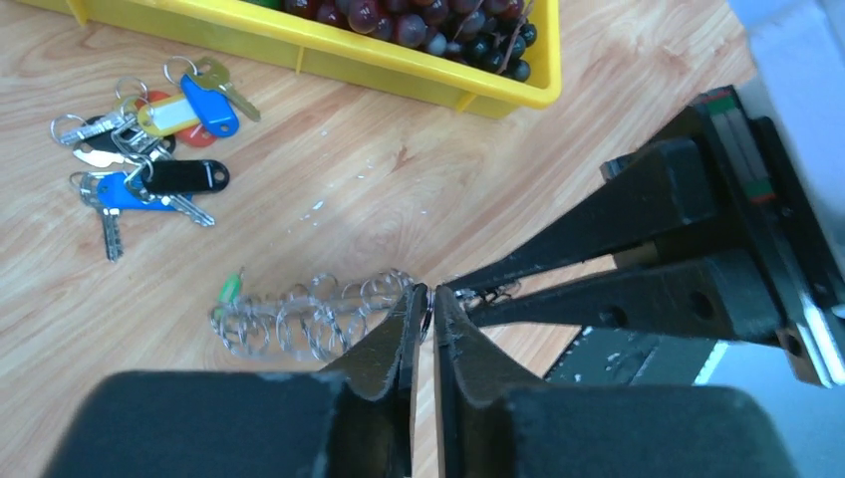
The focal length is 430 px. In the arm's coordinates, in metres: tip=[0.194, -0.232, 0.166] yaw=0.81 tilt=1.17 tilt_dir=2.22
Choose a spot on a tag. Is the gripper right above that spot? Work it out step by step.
Tag: pixel (197, 176)
Spot straight below the gripper: (348, 321)
Offset right in the picture ≈ -0.101 m
Offset up in the picture ≈ 0.086 m
Picture right, in the arm's axes = (cos(yaw), sin(yaw)) = (cos(0.81), sin(0.81)) = (0.689, 0.724)
Picture up, in the arm's axes = (-sin(yaw), cos(yaw)) = (-0.724, 0.689)
Move = offset right · picture right + offset up · picture up = -0.101 · (0.689, 0.724) + 0.086 · (-0.724, 0.689) = (-0.132, -0.014) m
New position = tip + move = (0.194, -0.232) + (-0.132, -0.014) = (0.062, -0.246) m
Length of the move = √((-0.132)² + (-0.014)²) = 0.133 m
Lined up (within 0.02 m)? 0.133 ≥ 0.02, so no
